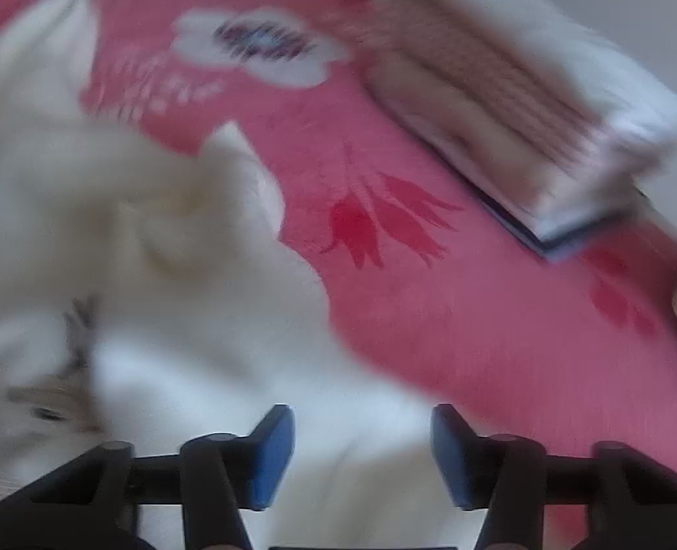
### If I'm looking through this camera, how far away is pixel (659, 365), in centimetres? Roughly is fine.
about 31 centimetres

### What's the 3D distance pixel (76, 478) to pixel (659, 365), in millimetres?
about 383 millimetres

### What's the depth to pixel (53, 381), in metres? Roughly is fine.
about 0.20 metres

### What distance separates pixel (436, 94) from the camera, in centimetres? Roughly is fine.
about 41 centimetres

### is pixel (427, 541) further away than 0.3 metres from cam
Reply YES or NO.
NO

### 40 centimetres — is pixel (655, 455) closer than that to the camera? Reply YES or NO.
YES

